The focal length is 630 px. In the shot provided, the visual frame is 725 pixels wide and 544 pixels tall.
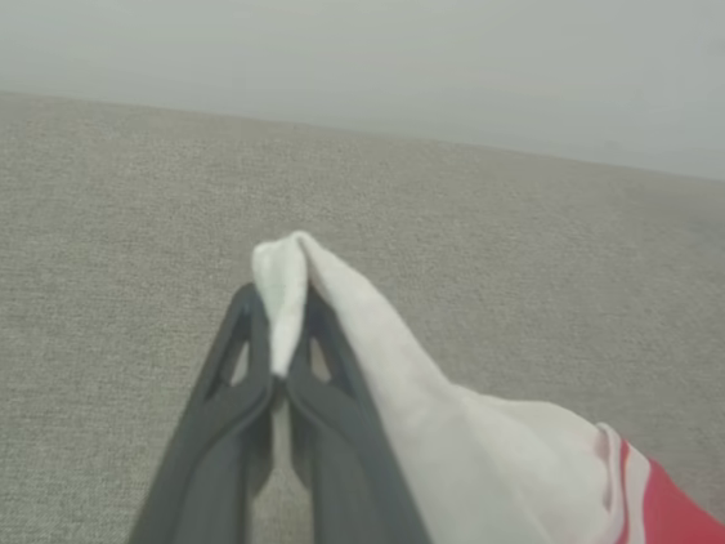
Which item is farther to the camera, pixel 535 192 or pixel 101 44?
pixel 101 44

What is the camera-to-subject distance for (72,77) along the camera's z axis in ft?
1.975

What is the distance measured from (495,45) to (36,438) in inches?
22.50

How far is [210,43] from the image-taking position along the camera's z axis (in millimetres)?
599

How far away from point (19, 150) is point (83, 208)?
78 millimetres

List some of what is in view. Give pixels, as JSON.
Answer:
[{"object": "white sleeve", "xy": [294, 273]}]

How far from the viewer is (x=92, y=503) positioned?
209mm

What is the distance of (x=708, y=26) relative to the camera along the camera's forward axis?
0.665 metres

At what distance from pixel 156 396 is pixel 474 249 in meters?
0.201

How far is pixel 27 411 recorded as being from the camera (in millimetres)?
228

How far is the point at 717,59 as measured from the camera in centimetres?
69.3

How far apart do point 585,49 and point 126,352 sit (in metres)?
0.582

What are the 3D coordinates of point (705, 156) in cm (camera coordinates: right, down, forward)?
(40.4, -13.8, 77.4)

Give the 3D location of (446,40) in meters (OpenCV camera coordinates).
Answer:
(0.083, -0.232, 0.633)

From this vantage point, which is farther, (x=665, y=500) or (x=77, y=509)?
(x=665, y=500)

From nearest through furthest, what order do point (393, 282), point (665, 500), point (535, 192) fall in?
1. point (665, 500)
2. point (393, 282)
3. point (535, 192)

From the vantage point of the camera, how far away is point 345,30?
24.04 inches

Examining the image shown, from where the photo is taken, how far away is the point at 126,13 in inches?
22.44
